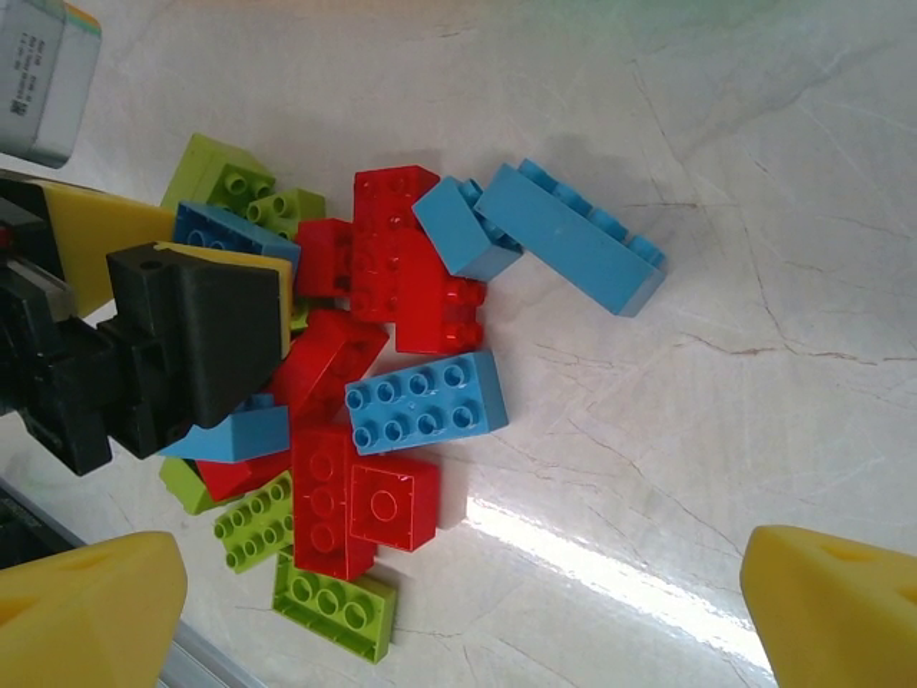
how about the grey box seen at <36, 79>, up or down from the tool axis in the gripper cam? up
Please say if the grey box seen at <36, 79> is on the left or right of the tool. left
By how much should the gripper move forward to bring its tips level with the grey box seen at <36, 79> in centimetres? Number only. 9.5
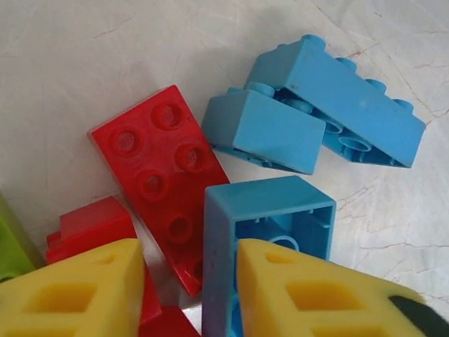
Please say if the hollow blue lego seen at <271, 201> is on the left or right of the tool. right
By how much should the gripper move forward to bring its tips level with the hollow blue lego seen at <271, 201> in centimetres? Number only. 1.2
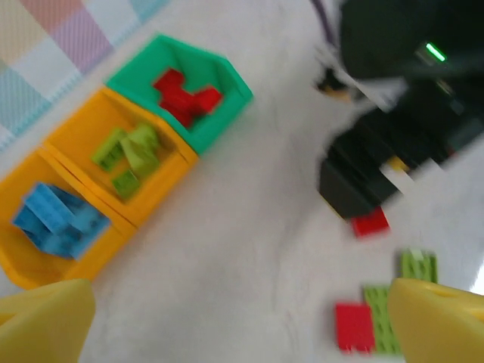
Please say if the loose bricks seen at <354, 327> is on the left or right of the tool. right
By how much should the gripper move forward to bring its tips level with the bins seen at <227, 113> in centimetres? Number only. 34.3
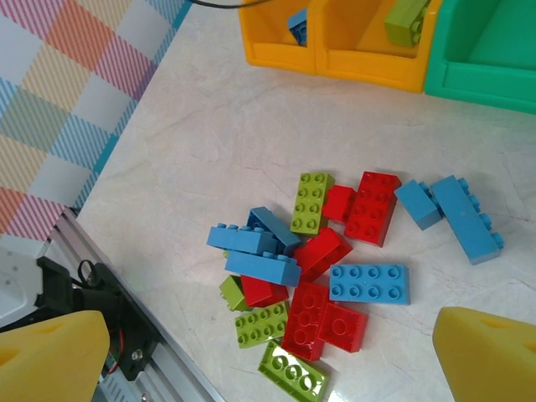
Please say if the blue brick seen at <298, 21> is on the left or right of the tool. right
By how much should the gripper move forward to bring its tips level with the blue brick seen at <298, 21> in centimetres? Number only. 39.2
